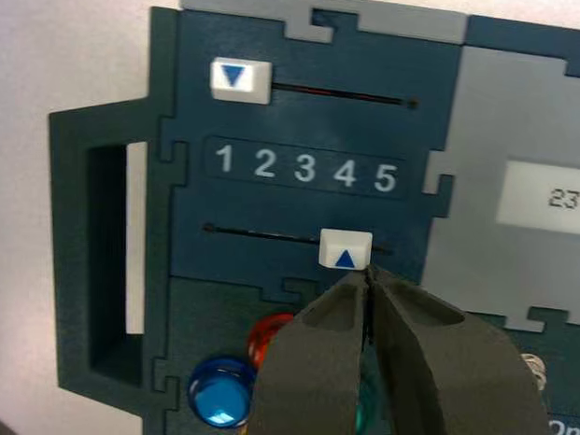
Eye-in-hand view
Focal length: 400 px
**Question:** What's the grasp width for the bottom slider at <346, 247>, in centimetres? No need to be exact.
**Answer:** 2 centimetres

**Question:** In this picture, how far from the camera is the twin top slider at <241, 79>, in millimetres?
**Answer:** 127 millimetres

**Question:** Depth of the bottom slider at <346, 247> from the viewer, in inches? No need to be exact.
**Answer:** 5 inches

